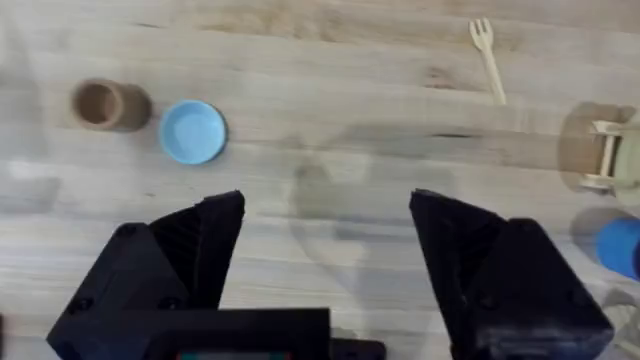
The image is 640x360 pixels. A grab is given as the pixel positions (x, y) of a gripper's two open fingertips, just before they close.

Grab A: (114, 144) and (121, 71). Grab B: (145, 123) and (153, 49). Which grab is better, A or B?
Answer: A

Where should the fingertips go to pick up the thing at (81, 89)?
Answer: [[106, 140], [118, 74]]

